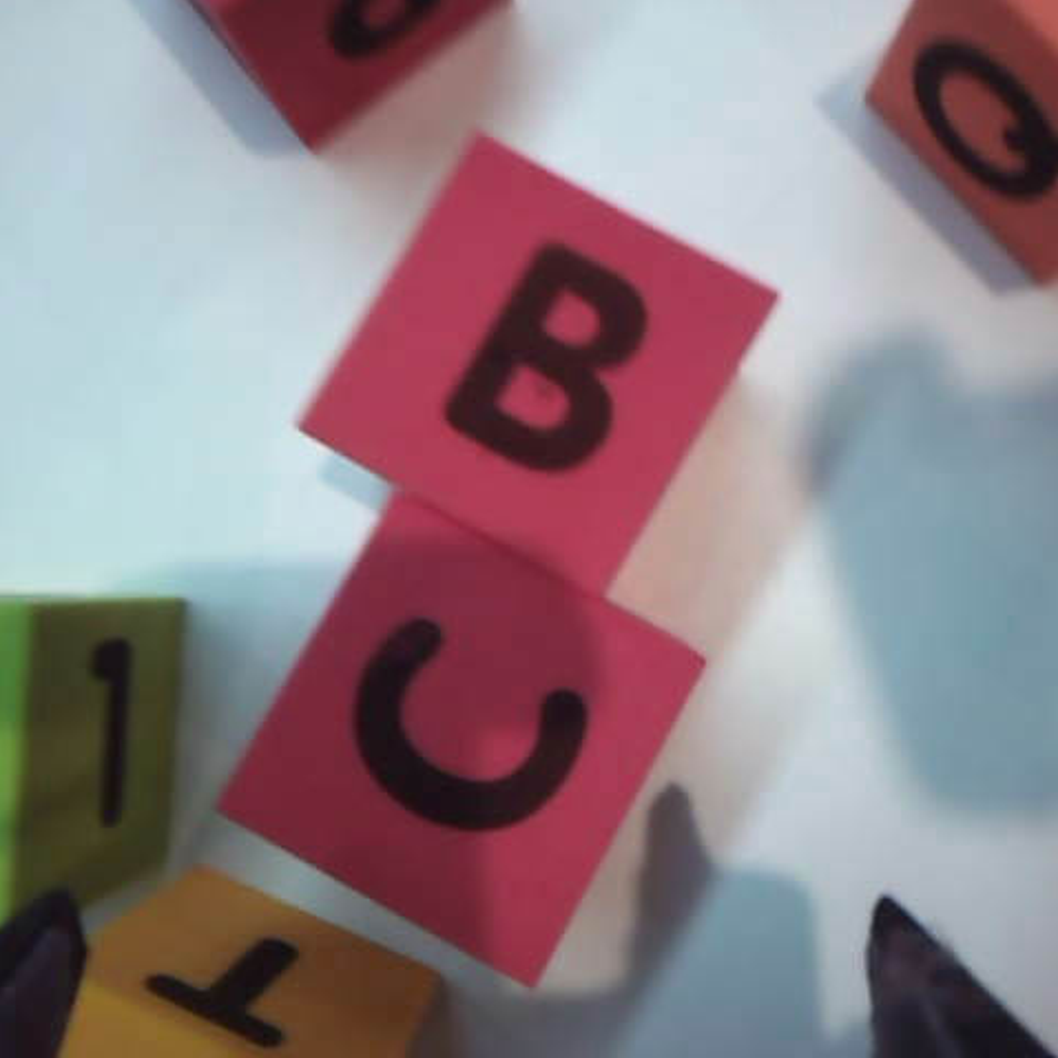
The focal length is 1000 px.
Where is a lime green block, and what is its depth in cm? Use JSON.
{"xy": [3, 720], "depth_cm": 14.3}
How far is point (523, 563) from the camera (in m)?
0.141
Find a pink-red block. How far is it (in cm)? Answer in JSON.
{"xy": [454, 747], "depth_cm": 13.9}
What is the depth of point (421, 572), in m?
0.141
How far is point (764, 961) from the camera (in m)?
0.185
